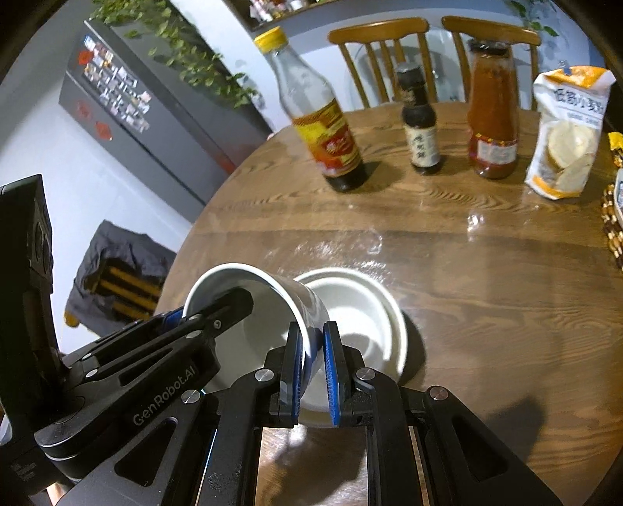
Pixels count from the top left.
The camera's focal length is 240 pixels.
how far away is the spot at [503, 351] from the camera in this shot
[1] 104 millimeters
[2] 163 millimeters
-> [2]
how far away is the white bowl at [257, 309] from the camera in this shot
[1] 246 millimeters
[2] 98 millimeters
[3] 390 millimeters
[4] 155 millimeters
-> [4]
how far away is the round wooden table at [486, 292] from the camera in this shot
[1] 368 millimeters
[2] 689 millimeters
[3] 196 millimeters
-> [3]
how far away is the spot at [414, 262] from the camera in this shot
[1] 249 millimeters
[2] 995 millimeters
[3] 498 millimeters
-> [1]
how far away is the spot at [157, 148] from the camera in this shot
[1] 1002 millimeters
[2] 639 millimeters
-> [1]
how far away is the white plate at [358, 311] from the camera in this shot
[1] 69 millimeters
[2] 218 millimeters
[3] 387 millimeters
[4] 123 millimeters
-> [2]
